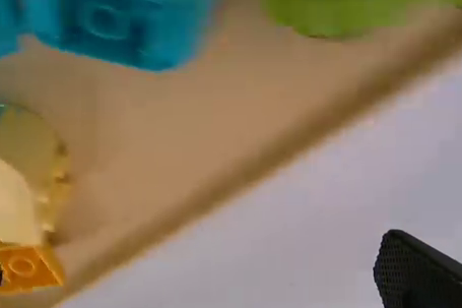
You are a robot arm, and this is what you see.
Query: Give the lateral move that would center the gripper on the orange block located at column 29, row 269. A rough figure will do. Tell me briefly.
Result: Best guess: 77 millimeters left.
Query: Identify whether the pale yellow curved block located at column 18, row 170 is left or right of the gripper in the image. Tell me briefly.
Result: Looks like left.
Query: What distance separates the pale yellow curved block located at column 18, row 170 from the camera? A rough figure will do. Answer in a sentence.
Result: The depth is 146 millimeters.
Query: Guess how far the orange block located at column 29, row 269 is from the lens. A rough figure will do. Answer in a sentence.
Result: The depth is 191 millimeters.
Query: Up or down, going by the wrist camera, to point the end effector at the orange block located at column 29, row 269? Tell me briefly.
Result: Down, in its own frame.
